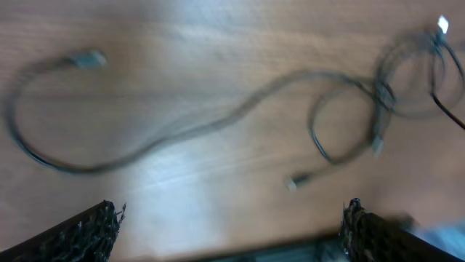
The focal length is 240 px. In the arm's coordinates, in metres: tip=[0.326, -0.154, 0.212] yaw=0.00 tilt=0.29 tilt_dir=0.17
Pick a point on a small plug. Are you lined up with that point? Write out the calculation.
Small plug: pixel (91, 59)
Going straight down, the gripper lands at: (182, 89)
Offset right in the image ≈ -0.093 m
Offset up in the image ≈ 0.039 m
Image right, in the arm's axes = (cos(yaw), sin(yaw)) = (cos(0.00), sin(0.00)) = (1.000, 0.000)
Image up, in the arm's axes = (-sin(yaw), cos(yaw)) = (0.000, 1.000)
Move = offset right × image right + offset up × image up = -0.093 × (1.000, 0.000) + 0.039 × (0.000, 1.000) = (-0.093, 0.039) m
New position = tip + move = (0.326, -0.154) + (-0.093, 0.039) = (0.233, -0.115) m
Distance to move = √((-0.093)² + 0.039²) = 0.101 m
Lined up (within 0.02 m)? 0.101 ≥ 0.02, so no
